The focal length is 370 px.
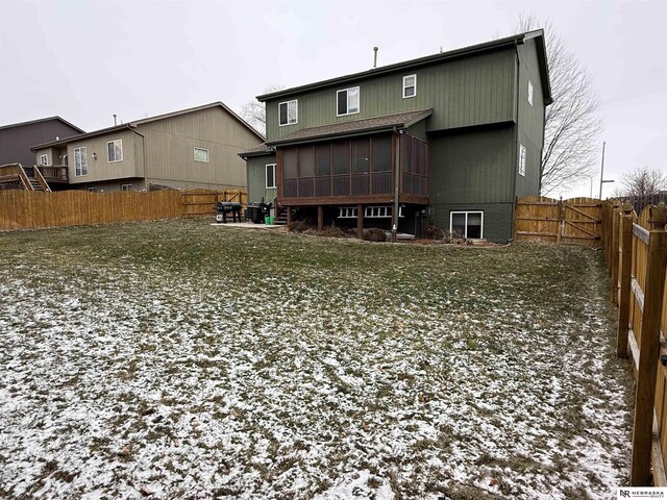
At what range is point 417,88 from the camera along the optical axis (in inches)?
606

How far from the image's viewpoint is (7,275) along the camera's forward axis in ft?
24.6

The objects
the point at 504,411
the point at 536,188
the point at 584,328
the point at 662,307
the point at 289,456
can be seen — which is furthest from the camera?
the point at 536,188

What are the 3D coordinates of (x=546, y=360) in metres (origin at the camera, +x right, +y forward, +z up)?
(2.40, 4.14, -1.25)

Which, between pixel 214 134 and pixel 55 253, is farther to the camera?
pixel 214 134

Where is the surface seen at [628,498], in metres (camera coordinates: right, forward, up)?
(1.72, 2.14, -1.45)

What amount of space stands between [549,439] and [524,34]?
14999mm

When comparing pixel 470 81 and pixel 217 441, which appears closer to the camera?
pixel 217 441

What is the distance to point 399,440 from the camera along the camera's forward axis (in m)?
2.84

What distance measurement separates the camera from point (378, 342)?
463cm

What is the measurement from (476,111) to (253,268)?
425 inches

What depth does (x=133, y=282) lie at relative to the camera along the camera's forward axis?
721 cm

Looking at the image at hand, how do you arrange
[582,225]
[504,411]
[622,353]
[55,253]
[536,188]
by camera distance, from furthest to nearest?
[536,188], [582,225], [55,253], [622,353], [504,411]

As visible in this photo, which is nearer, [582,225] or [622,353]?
[622,353]

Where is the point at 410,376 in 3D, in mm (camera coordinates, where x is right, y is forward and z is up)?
(787, 3779, -1301)

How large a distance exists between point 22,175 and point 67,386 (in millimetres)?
28136

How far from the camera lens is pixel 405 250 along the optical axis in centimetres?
1144

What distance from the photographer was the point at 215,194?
2314cm

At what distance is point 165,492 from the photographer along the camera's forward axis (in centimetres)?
233

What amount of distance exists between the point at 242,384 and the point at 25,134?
127ft

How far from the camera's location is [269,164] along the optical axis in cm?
1980

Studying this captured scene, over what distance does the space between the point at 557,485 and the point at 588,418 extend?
101cm

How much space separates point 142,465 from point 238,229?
13.7 m
